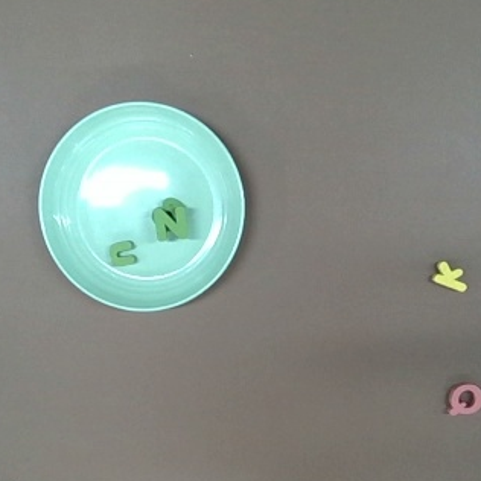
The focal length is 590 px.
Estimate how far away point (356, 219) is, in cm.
58.4
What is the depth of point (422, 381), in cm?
60.9
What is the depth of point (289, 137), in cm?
57.3
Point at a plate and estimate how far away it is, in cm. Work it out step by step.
Pixel: (140, 198)
Endpoints: (67, 133), (215, 280)
Span in pixels = √((215 − 67)² + (280 − 133)²) = 209 px
Real span ≈ 19.9 cm
Depth = focal length × real span / span in pixels = 590 × 19.9 / 209 = 56.2 cm
